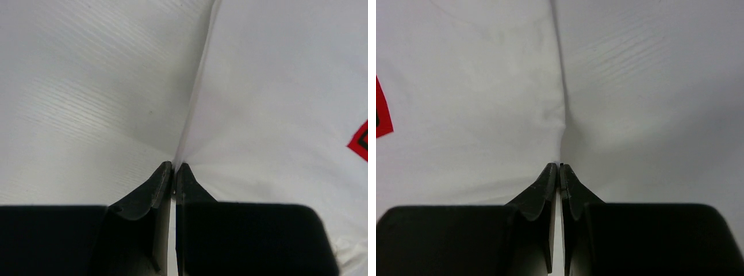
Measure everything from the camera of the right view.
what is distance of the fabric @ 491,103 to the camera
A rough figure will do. ~20 cm
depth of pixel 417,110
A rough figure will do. ~21 cm
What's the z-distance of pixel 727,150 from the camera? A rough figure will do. ~19 cm
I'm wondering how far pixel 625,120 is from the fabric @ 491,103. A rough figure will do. ~12 cm
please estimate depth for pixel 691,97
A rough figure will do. ~19 cm
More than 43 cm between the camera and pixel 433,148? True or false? false
